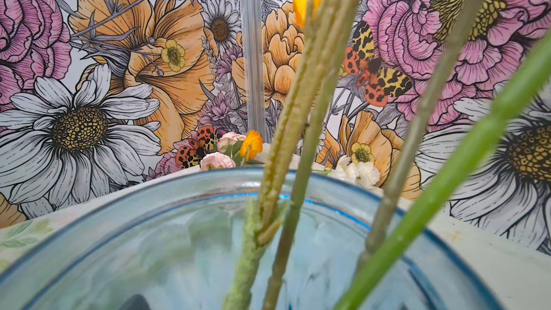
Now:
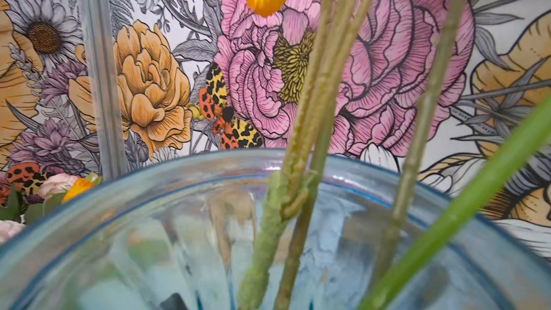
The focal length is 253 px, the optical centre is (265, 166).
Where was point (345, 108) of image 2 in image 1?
[518, 33]
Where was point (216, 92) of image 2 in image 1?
[363, 48]
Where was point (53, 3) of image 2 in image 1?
[225, 2]
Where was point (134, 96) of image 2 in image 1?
[278, 68]
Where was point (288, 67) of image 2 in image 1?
[448, 6]
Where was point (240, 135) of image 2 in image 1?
[386, 83]
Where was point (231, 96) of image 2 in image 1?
[379, 48]
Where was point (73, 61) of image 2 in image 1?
[235, 45]
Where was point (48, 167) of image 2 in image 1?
[218, 129]
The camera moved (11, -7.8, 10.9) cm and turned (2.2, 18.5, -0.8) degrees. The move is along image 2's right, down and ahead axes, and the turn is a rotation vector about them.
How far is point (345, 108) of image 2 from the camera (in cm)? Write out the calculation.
In image 1: (518, 33)
Lens distortion: small, but non-square pixels can throw off triangulation
Depth by eye: about 31.9 cm
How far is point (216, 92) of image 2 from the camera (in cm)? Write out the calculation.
In image 1: (363, 48)
Lens distortion: small, but non-square pixels can throw off triangulation
Depth by eye: about 43.5 cm
